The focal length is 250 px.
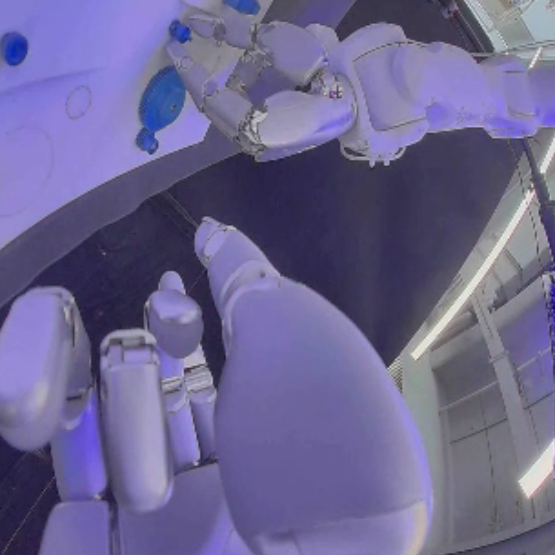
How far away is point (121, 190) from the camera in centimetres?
26.0

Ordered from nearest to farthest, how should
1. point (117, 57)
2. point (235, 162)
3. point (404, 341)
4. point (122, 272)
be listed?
point (117, 57)
point (122, 272)
point (235, 162)
point (404, 341)

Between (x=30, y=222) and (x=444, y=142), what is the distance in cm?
126.0

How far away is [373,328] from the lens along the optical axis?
1.152 meters

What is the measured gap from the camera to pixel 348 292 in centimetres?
110.2

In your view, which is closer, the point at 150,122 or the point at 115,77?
the point at 115,77

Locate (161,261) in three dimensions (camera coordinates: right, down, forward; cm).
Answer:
(-40.2, -5.3, 79.1)

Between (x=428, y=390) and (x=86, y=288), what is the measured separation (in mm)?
2714

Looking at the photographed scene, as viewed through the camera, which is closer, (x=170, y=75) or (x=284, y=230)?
(x=170, y=75)

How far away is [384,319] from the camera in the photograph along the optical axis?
113.6cm

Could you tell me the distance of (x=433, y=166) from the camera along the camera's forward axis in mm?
913

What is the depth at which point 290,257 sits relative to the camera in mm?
1062

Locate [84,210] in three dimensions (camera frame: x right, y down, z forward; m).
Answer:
(-0.205, -0.066, 0.210)

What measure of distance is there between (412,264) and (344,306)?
352mm

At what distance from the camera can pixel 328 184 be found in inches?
38.11

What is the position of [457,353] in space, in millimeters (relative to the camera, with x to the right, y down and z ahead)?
(2037, 610, 2302)

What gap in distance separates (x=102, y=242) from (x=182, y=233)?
0.978 feet

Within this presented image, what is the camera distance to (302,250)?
105.4cm

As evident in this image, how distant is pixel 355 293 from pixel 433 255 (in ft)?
1.327

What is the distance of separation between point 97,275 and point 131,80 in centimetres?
64.5

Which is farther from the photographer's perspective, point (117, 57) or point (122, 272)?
point (122, 272)

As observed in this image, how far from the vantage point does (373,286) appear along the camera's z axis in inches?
42.86

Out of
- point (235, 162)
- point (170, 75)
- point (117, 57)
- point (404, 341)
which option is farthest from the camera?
point (404, 341)
